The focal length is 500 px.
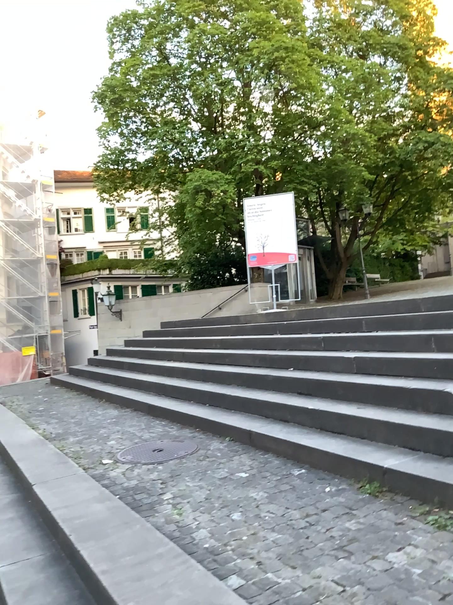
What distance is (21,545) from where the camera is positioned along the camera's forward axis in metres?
2.70

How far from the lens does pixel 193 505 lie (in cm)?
269

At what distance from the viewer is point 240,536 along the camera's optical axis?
7.42ft

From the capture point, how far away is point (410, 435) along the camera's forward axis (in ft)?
9.70

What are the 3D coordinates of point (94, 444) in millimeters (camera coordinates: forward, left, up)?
(4180, 1091, -1232)

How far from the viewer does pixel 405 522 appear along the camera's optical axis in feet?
7.45

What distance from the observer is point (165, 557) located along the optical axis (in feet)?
6.92

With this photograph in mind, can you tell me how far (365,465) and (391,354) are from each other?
1.40 metres

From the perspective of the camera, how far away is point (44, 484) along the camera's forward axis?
3324 millimetres

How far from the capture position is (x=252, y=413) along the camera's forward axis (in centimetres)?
429

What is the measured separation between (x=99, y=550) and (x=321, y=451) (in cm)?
147

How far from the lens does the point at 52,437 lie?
4.53m

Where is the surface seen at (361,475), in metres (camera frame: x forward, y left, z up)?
(2.84, -0.77, -1.01)

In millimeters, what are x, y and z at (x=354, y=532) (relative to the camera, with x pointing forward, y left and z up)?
(2219, -567, -1040)

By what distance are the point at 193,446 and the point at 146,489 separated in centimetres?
91
